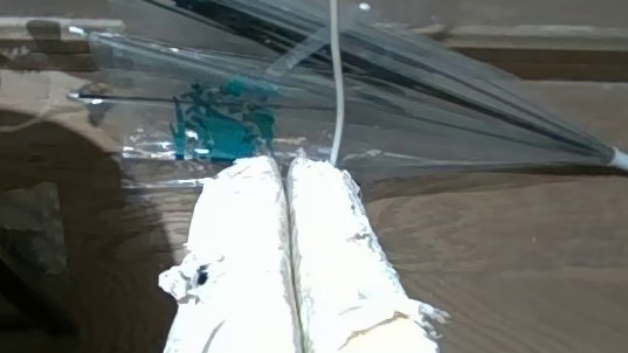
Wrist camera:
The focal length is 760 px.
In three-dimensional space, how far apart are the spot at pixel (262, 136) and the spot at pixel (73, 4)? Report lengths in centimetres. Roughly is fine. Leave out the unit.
25

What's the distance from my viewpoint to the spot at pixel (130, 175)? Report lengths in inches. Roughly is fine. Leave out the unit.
32

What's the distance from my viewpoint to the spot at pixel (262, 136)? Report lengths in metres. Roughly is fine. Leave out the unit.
0.76

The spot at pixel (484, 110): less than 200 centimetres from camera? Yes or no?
Yes.

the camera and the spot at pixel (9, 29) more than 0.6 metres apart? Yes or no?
Yes.

